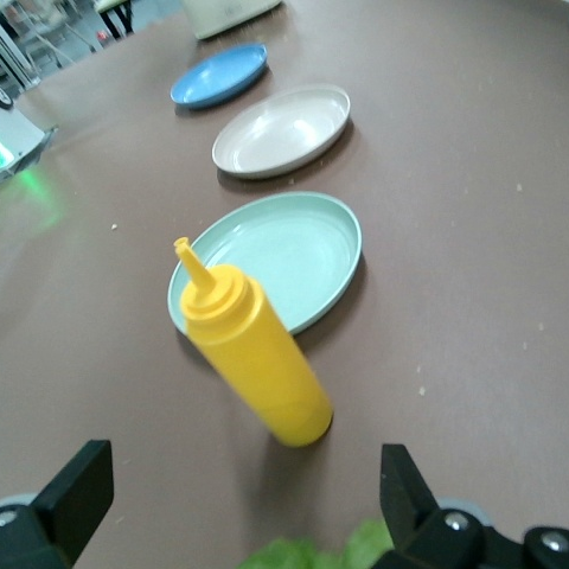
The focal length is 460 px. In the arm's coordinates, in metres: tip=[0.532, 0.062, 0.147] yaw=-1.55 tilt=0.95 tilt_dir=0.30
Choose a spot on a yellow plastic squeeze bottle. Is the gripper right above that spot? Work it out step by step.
Yellow plastic squeeze bottle: pixel (235, 326)
Spot straight below the gripper: (353, 554)
Error right in the picture ≈ -0.016 m
Error up in the picture ≈ 0.071 m
Picture right, in the arm's axes = (cos(yaw), sin(yaw)) = (cos(-1.55), sin(-1.55)) = (0.021, -1.000)
Picture up, in the arm's axes = (-sin(yaw), cos(yaw)) = (1.000, 0.021)
Move = error right × picture right + error up × picture up = -0.016 × (0.021, -1.000) + 0.071 × (1.000, 0.021) = (0.071, 0.017) m
Target = tip + move = (0.532, 0.062) + (0.071, 0.017) = (0.603, 0.079) m
Distance to move = √(0.071² + 0.017²) = 0.073 m
Lined up (within 0.02 m)? 0.073 ≥ 0.02, so no
